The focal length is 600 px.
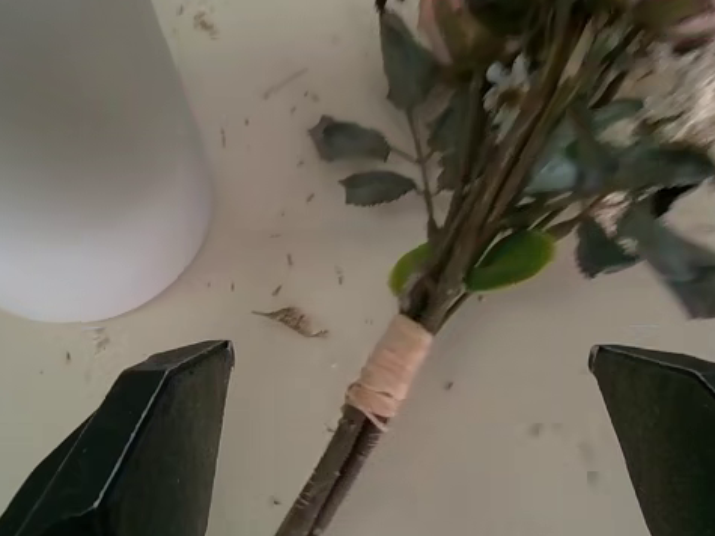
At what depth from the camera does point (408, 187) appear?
0.180 meters

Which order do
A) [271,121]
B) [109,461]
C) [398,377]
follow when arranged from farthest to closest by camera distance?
[271,121], [398,377], [109,461]

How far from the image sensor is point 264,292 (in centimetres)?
17.9

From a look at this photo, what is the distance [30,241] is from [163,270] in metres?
0.041

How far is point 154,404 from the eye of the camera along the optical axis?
6.9 centimetres

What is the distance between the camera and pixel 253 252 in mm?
185

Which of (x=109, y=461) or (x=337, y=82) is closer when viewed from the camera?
(x=109, y=461)

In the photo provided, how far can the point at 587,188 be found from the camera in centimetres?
14.3

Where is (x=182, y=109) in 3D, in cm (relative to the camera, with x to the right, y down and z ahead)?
(-4.6, -4.2, 16.0)

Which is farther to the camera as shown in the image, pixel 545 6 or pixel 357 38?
pixel 357 38

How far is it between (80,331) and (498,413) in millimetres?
121

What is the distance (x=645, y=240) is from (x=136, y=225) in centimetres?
12.5

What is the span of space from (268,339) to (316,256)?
0.031m

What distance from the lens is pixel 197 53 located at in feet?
0.704

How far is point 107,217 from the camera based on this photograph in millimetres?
141

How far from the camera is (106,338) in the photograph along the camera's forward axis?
170mm

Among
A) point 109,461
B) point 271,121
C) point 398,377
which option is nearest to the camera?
point 109,461

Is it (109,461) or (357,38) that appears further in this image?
(357,38)

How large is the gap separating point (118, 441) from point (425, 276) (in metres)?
0.094

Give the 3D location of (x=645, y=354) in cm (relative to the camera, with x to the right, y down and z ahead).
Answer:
(4.4, 1.3, 9.1)

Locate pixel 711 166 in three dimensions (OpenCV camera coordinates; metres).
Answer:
(0.088, -0.025, 0.149)

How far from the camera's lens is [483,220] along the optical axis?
0.144 m
